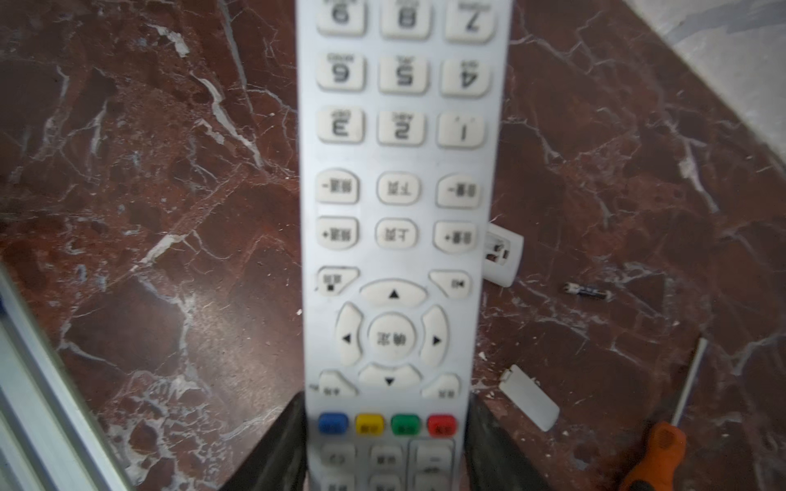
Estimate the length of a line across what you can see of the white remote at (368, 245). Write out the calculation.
Real size: about 4.7 cm
Edge pixels: (302, 245), (484, 245)
Apparent size = 484 - 302 = 182 px
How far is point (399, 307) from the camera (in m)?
0.07
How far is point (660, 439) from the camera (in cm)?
24.8
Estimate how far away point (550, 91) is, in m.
0.32
